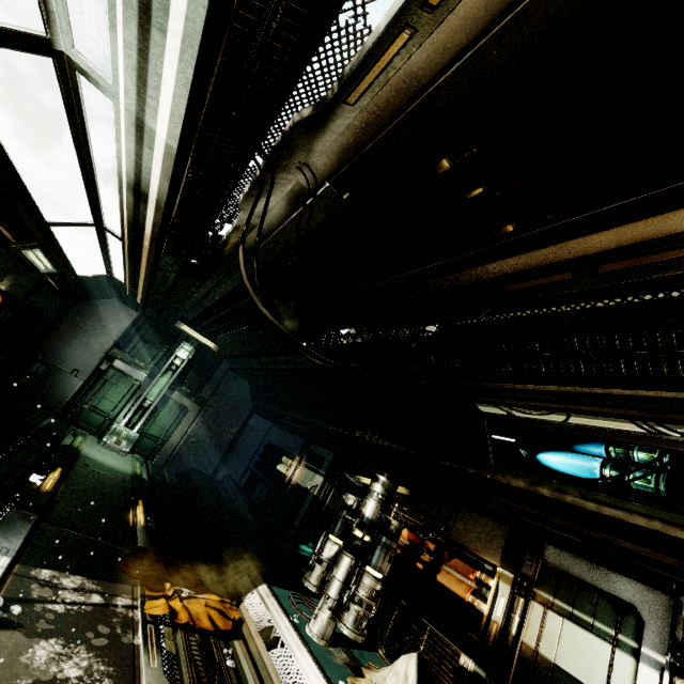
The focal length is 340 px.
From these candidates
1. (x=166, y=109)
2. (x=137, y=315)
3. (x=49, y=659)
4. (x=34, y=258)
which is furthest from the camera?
(x=137, y=315)

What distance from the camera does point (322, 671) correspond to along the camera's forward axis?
416cm

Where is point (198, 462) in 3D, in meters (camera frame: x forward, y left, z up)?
(12.59, 5.29, -4.42)

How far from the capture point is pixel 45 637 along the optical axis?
3.17 meters

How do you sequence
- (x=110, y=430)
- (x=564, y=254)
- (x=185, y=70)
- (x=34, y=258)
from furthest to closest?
(x=110, y=430) → (x=34, y=258) → (x=564, y=254) → (x=185, y=70)

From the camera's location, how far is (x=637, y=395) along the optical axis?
2.67m

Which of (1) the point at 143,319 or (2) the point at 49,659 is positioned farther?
(1) the point at 143,319

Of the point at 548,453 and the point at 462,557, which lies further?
the point at 462,557

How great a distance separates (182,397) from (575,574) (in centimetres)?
1197

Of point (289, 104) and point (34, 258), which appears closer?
point (289, 104)

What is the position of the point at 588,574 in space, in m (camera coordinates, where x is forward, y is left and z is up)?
(4.26, -3.07, -2.90)

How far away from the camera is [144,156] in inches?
123

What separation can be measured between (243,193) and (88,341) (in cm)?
1041

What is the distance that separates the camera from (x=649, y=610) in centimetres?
373

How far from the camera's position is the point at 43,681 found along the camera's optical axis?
9.11 ft

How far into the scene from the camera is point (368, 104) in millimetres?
2410

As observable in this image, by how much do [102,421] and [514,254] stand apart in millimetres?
12880

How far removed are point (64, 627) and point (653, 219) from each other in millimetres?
6056

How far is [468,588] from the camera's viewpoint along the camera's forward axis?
5266 millimetres

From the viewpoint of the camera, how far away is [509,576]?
4867mm

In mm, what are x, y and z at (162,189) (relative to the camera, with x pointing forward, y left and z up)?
(3506, 1835, 1561)

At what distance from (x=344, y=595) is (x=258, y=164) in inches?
226

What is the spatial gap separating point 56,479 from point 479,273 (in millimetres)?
8033
